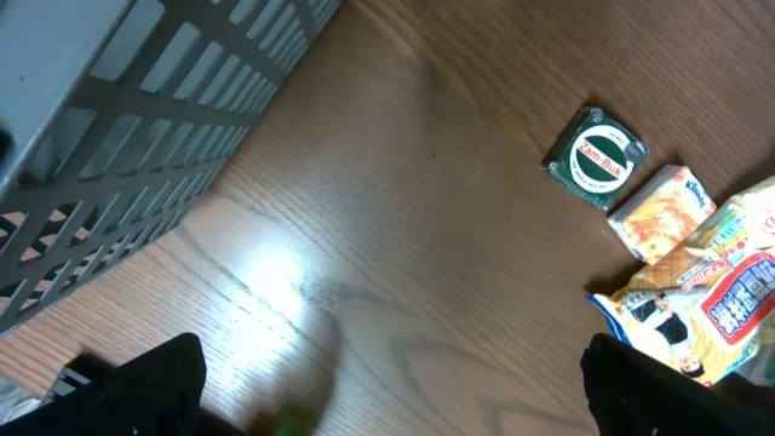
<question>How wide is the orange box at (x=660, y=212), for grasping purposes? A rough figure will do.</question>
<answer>roughly 78 mm</answer>
